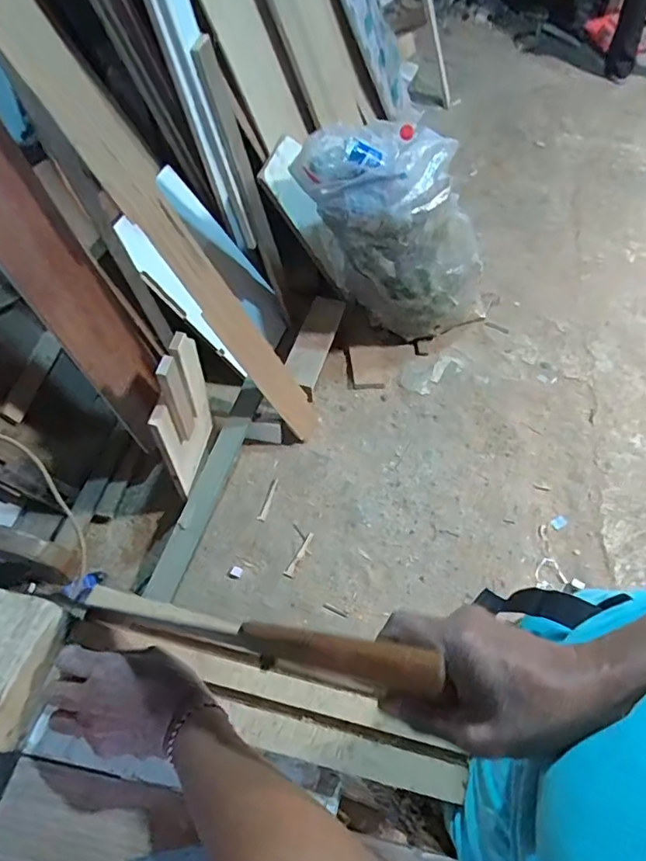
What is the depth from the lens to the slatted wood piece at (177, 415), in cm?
114.8
